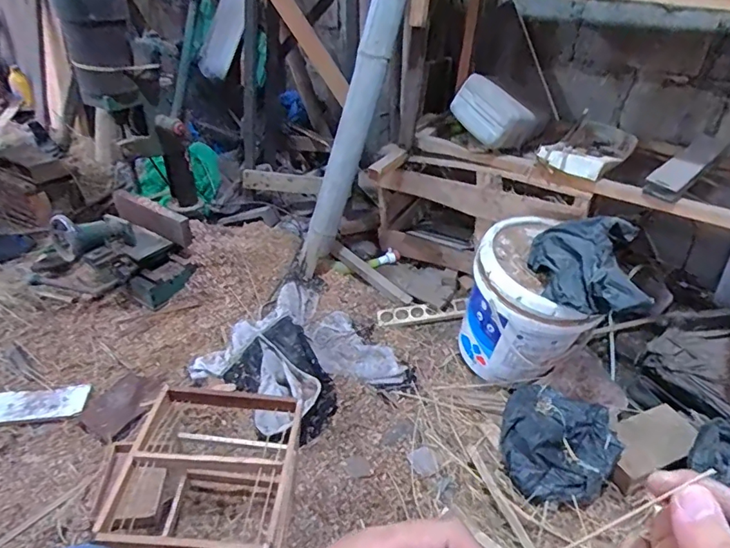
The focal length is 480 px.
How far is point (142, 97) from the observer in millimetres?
1115

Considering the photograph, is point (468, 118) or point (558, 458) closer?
point (558, 458)

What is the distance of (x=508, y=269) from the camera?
1041 millimetres

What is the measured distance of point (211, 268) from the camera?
1353 millimetres

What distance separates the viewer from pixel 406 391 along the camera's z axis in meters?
1.174

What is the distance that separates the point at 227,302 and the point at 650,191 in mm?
1077

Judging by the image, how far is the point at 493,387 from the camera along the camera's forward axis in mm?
1183

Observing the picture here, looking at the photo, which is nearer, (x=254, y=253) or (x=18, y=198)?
(x=254, y=253)

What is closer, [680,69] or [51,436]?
[51,436]

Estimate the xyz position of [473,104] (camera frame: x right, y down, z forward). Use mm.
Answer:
(272, -423, 1197)

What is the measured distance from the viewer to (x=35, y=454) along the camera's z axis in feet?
3.340

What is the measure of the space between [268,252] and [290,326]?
0.341 m

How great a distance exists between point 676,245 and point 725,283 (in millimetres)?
181

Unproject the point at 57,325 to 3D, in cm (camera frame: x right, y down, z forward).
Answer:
(-79.9, 13.4, 128.2)

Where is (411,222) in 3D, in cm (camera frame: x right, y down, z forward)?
(17.1, -18.9, 175.3)

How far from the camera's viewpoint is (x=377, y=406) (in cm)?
110.8

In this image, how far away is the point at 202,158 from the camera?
1.684 m

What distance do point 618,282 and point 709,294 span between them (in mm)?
865

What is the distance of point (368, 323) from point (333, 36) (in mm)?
1284

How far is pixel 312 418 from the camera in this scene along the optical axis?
106.4 cm

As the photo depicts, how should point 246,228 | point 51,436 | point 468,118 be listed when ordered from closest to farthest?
point 51,436
point 468,118
point 246,228

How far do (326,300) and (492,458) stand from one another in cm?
59.8

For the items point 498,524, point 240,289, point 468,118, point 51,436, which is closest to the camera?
point 498,524
